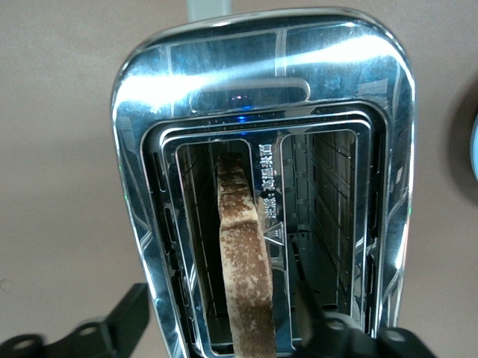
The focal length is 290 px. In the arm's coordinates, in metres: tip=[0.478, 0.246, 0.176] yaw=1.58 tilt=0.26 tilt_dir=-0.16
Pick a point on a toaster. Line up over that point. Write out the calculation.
Toaster: at (304, 91)
Going straight down, the gripper lands at: (225, 273)
Gap right in the image ≈ 0.041 m
Gap up in the image ≈ 0.109 m
Image right, in the arm's axes = (cos(yaw), sin(yaw)) = (cos(1.58), sin(1.58)) = (-0.009, 1.000)
Image up, in the arm's axes = (-sin(yaw), cos(yaw)) = (-1.000, -0.009)
Move = gap right × image right + gap up × image up = 0.041 × (-0.009, 1.000) + 0.109 × (-1.000, -0.009) = (-0.109, 0.040) m
Goal = tip + move = (0.478, 0.246) + (-0.109, 0.040) = (0.369, 0.286) m
Length of the move = √((-0.109)² + 0.040²) = 0.116 m
Lined up already (within 0.02 m)? 0.116 ≥ 0.02, so no
